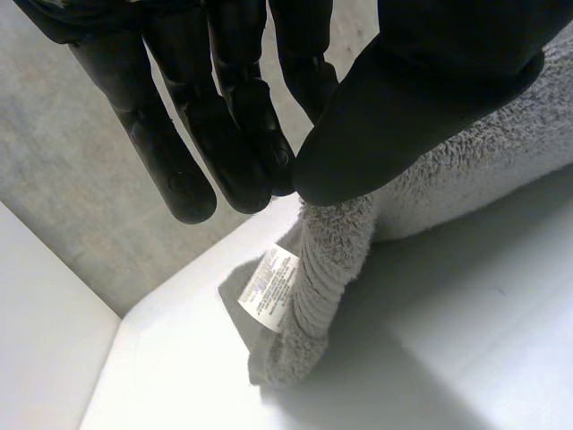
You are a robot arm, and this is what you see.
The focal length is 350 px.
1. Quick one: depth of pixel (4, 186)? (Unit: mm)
585 millimeters
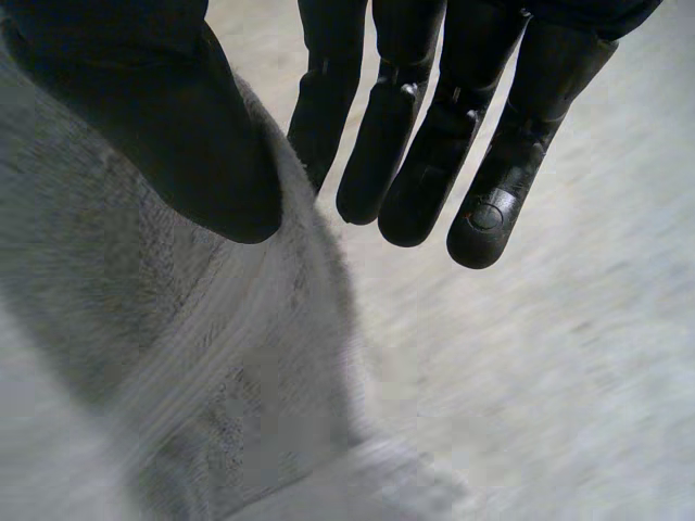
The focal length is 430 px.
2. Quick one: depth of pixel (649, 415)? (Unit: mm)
596 millimeters
